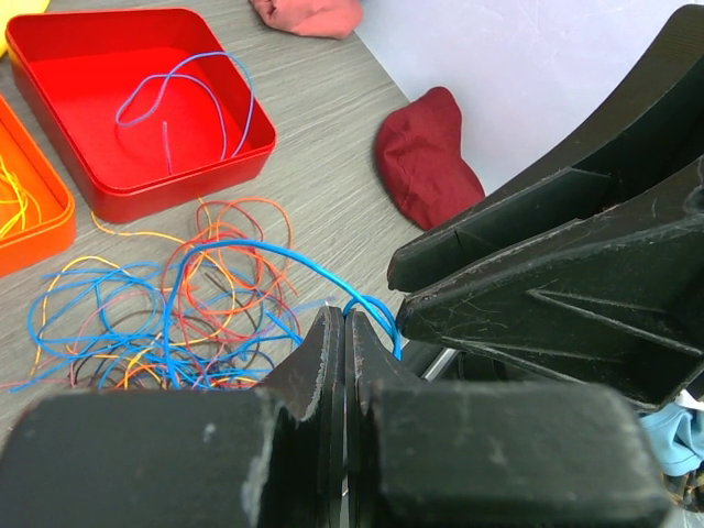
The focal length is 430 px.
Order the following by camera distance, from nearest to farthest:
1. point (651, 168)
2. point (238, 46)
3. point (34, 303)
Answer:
point (651, 168), point (34, 303), point (238, 46)

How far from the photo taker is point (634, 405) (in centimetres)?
12.5

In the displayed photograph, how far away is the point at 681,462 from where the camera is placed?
59.6 centimetres

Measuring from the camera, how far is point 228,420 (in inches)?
1.27

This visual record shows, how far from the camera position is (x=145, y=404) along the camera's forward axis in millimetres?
33

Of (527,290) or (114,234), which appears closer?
(527,290)

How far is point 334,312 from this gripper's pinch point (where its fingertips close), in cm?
1.5

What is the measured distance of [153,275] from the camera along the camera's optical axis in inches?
15.43

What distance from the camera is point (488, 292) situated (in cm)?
11.6

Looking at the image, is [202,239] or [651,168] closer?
[651,168]

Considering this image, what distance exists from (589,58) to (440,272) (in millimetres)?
549

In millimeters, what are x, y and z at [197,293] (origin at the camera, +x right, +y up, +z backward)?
(-147, -25, -408)

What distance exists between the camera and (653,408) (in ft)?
0.409

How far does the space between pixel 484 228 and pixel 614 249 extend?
0.041 metres

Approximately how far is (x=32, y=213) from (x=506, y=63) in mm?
599

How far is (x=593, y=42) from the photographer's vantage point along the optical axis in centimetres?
53.4

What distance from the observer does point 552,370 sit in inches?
5.05

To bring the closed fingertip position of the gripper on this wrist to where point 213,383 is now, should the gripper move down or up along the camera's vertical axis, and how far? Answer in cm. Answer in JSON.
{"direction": "down", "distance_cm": 8.2}

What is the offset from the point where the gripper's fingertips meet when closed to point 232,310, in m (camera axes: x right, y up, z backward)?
(-0.111, -0.024, -0.261)

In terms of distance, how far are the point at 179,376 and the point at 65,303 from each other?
11.1cm

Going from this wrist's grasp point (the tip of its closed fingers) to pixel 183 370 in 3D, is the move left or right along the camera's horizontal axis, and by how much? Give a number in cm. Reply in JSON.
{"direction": "left", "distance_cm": 14.0}

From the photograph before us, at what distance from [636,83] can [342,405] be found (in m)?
0.133

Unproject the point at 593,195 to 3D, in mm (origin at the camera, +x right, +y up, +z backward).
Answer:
(77, 23, -137)

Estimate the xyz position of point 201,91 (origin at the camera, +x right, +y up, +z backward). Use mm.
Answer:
(-173, 200, -492)

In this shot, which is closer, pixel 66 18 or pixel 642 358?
pixel 642 358

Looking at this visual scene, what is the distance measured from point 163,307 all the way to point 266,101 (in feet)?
0.955

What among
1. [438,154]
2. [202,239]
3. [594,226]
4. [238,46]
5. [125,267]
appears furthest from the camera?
[438,154]
